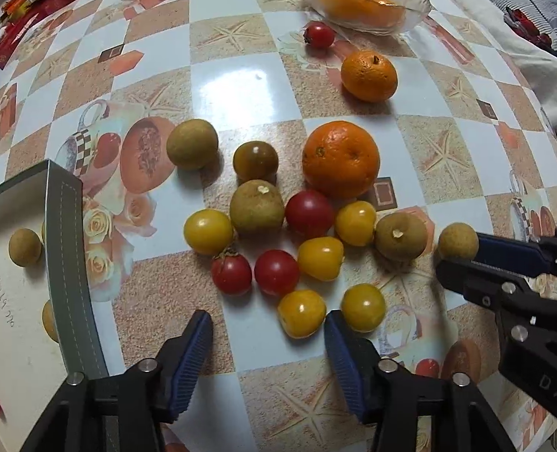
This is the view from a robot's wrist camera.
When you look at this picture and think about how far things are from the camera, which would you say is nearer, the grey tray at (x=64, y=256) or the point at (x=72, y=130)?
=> That would be the grey tray at (x=64, y=256).
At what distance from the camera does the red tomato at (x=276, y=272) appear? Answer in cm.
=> Depth: 10.8 centimetres.
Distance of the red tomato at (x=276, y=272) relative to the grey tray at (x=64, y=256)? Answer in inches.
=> Somewhere around 4.4 inches.
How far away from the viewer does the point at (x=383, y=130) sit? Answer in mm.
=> I'd say 149 millimetres.
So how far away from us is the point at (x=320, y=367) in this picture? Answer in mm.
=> It's roughly 117 millimetres from the lens.
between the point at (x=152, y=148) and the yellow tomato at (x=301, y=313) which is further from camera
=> That would be the point at (x=152, y=148).
